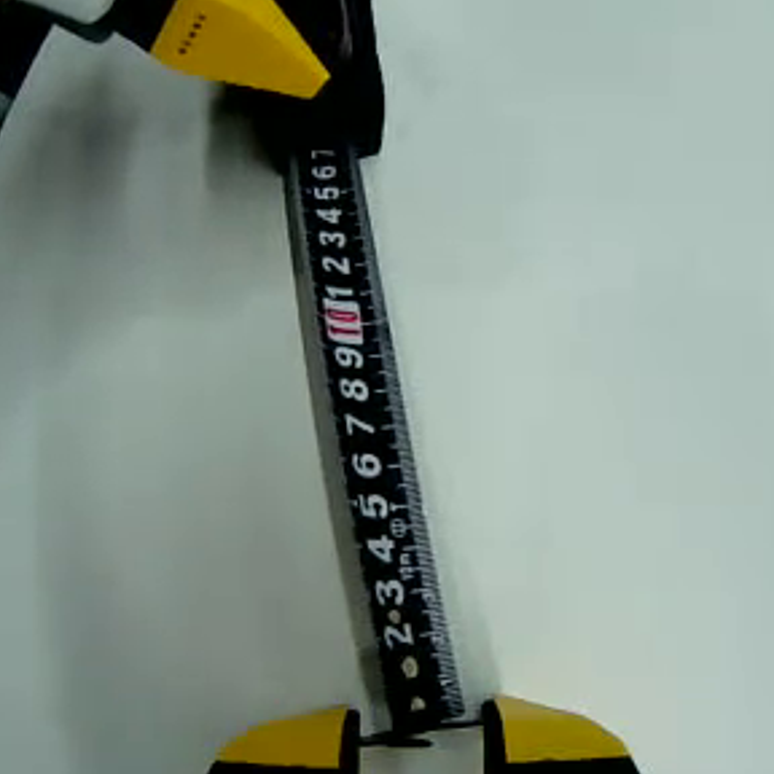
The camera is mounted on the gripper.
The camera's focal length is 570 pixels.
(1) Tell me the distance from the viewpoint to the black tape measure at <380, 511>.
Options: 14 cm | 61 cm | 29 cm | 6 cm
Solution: 14 cm
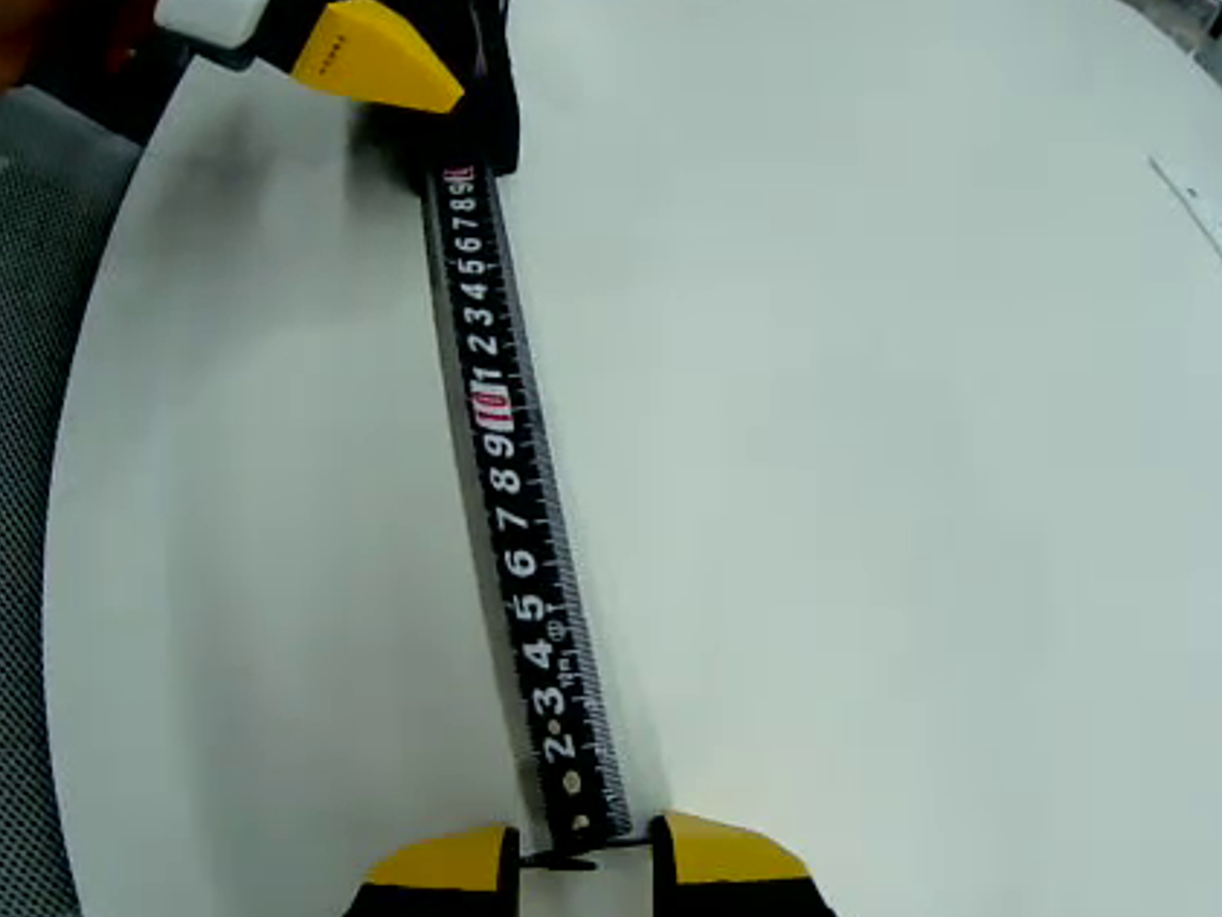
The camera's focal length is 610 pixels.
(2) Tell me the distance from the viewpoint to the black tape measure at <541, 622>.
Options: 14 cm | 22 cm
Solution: 14 cm
